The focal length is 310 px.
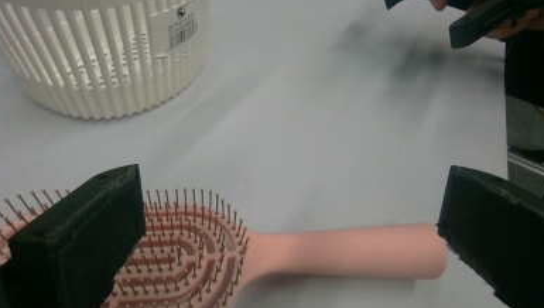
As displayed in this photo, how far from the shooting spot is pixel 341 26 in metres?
0.384

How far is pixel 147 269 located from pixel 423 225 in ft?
0.490

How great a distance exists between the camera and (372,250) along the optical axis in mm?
161

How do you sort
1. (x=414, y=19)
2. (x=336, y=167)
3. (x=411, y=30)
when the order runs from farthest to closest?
1. (x=414, y=19)
2. (x=411, y=30)
3. (x=336, y=167)

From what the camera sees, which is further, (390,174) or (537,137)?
(537,137)

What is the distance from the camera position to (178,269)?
0.148 m

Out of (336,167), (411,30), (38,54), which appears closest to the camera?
(38,54)

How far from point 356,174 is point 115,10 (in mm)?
186

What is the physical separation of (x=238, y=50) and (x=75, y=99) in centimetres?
16.5

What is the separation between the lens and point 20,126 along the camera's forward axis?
20.5cm

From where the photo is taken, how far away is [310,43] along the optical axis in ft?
1.129

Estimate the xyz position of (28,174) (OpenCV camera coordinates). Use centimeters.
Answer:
(-14.9, 1.3, 18.3)

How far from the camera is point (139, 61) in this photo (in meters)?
0.195

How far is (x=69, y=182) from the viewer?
0.184 m

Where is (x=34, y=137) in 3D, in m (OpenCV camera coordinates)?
(-0.160, -0.011, 0.201)

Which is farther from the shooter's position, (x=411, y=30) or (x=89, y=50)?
(x=411, y=30)

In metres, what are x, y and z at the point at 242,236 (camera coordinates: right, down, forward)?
(-0.015, 0.043, 0.157)

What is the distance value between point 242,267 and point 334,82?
0.694 feet

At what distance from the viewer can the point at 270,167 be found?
219 millimetres

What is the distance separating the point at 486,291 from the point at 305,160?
137 mm

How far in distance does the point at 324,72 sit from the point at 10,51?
0.248 m

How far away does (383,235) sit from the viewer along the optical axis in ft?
0.547

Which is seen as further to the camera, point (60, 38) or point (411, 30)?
point (411, 30)
